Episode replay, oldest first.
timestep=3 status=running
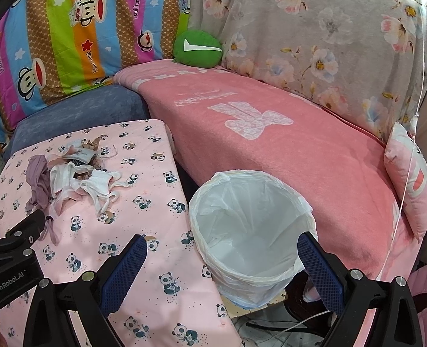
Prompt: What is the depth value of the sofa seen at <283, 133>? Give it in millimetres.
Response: 527mm.

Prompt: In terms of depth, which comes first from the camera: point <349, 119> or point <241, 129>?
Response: Point <241, 129>.

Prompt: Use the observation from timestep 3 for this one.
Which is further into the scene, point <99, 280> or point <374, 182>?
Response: Point <374, 182>.

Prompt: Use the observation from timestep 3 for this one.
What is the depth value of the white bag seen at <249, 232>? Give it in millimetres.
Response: 499mm.

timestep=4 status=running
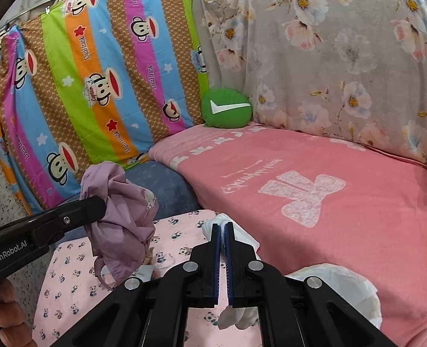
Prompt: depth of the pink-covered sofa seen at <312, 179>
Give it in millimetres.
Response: 563mm.

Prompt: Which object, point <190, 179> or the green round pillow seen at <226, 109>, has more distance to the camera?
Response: The green round pillow seen at <226, 109>.

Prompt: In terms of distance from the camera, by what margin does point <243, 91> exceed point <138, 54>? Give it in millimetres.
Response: 386mm.

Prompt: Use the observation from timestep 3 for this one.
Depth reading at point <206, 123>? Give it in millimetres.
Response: 520mm.

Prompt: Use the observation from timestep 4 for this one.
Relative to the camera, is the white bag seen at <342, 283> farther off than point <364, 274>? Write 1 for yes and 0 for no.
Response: 1

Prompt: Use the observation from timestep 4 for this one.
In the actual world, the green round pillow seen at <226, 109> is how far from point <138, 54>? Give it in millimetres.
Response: 666mm.

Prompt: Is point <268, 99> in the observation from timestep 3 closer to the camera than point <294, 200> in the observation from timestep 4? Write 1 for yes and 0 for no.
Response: 0

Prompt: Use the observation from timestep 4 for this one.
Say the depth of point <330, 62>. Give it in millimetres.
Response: 620mm.

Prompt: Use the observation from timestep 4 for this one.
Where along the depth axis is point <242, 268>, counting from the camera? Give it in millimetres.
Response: 79mm.

